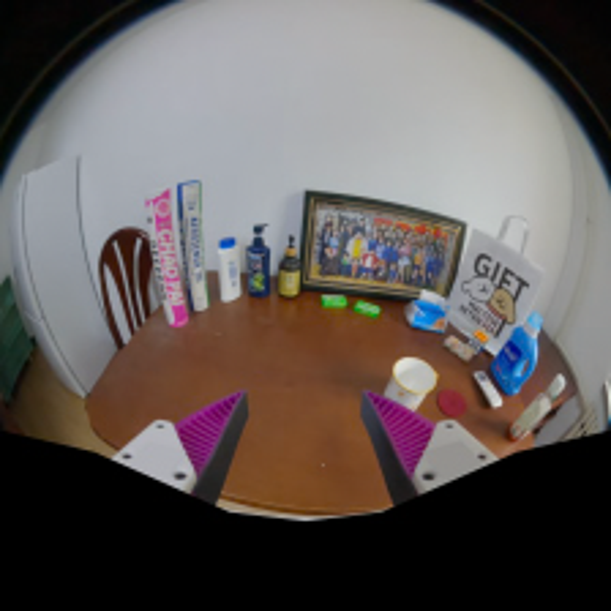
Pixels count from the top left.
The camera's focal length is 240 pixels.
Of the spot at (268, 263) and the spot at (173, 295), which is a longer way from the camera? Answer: the spot at (268, 263)
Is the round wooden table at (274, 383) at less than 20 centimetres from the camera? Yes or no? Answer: no
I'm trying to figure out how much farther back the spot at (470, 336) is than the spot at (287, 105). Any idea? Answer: 9.6 centimetres
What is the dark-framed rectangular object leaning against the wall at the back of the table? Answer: A framed group photo
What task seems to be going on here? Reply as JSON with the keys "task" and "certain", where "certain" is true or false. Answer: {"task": "a two-jawed gripper is held open over a tabletop, perhaps to pick up or move an item", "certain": false}
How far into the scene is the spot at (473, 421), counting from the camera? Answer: 41.0 centimetres
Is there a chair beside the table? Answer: Yes, on the left.
